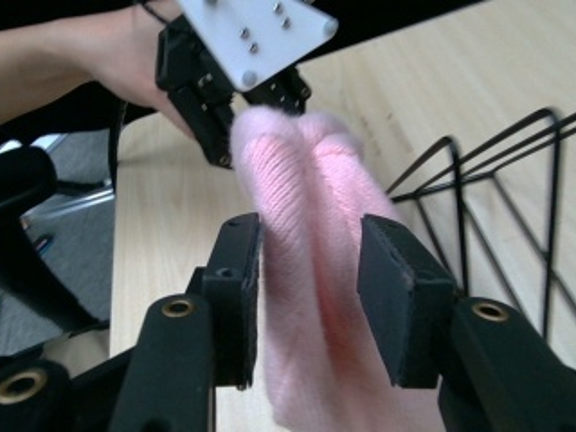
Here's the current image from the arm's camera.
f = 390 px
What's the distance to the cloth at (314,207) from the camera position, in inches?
That's 5 in.

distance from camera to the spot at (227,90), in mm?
Looks like 218 mm.

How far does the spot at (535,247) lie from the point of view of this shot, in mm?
Roughly 285 mm.

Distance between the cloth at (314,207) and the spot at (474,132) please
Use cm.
About 28 cm apart.

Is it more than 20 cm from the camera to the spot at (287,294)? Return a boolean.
False

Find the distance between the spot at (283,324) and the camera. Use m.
About 0.12 m.

